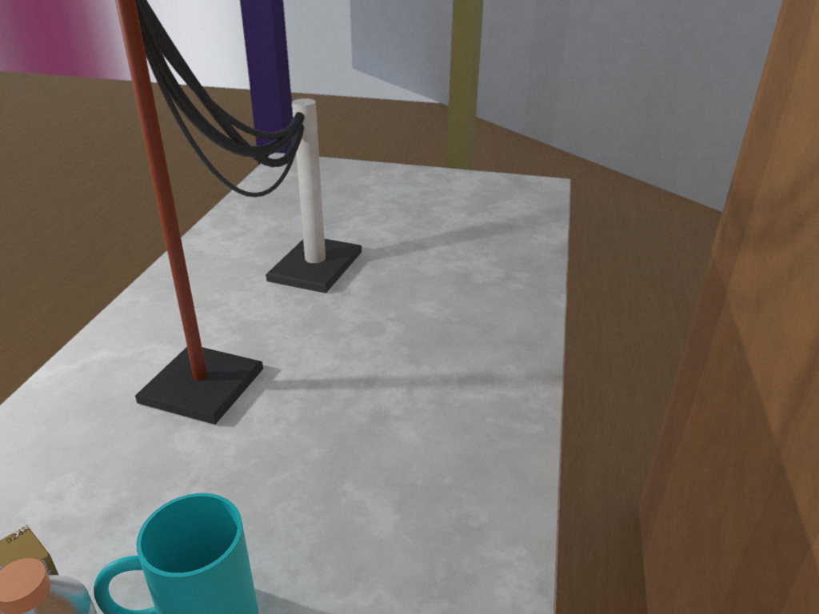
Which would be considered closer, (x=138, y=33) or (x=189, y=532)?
(x=189, y=532)

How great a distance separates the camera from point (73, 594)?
43.6 cm

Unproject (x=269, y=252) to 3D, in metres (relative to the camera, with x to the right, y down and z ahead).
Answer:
(-0.212, -0.083, 1.034)

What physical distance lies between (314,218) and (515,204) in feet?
1.333

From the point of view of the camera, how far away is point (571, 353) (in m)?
2.249

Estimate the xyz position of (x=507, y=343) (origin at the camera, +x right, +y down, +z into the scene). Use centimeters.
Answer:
(12.1, 4.5, 84.4)

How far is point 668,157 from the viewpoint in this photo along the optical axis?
3324mm

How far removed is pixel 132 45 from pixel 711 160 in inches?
121.54

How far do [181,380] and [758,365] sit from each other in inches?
30.87

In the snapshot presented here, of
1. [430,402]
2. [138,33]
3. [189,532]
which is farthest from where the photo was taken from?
[430,402]

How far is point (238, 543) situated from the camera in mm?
472

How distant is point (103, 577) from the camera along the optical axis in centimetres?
47.0

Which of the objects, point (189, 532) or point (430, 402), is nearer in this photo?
point (189, 532)

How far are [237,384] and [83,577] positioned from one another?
0.244m

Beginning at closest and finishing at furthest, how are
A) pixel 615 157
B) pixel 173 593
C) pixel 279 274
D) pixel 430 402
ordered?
pixel 173 593 < pixel 430 402 < pixel 279 274 < pixel 615 157

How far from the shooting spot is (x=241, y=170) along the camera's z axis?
3.549 metres

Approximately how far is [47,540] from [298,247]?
1.758 feet

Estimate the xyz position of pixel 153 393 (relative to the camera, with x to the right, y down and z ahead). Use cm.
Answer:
(-27.6, 9.3, 73.4)

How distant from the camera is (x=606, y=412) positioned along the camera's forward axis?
200.8 centimetres

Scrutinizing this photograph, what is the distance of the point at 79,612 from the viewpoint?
16.99 inches

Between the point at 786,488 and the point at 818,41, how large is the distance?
58.3 centimetres

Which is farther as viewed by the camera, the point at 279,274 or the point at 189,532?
the point at 279,274

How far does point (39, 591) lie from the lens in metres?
0.410
